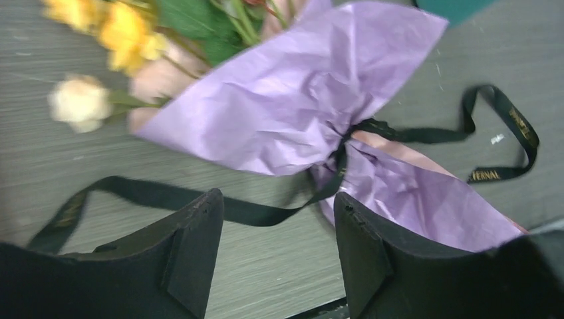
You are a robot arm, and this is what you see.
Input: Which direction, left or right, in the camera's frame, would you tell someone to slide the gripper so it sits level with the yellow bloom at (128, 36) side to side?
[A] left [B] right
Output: [A] left
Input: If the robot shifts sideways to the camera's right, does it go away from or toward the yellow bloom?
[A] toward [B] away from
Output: [B] away from
